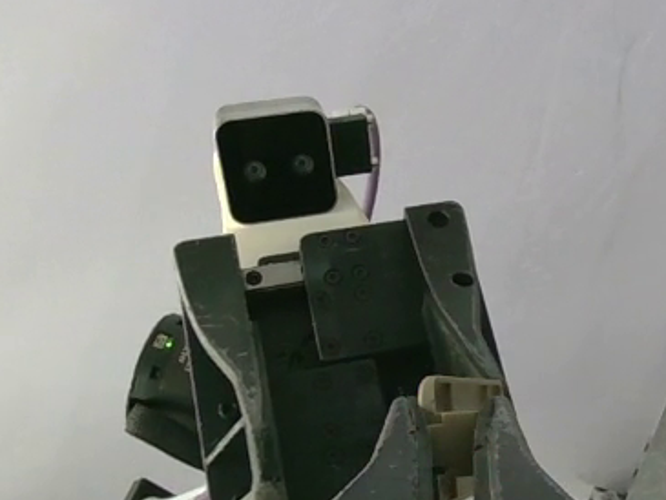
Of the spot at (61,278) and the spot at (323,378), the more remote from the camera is the spot at (61,278).
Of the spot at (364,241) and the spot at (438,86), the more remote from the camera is the spot at (438,86).
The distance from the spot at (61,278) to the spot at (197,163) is 18.5 centimetres.
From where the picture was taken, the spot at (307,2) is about 81.5 centimetres away.
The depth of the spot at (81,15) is 83.7 centimetres.
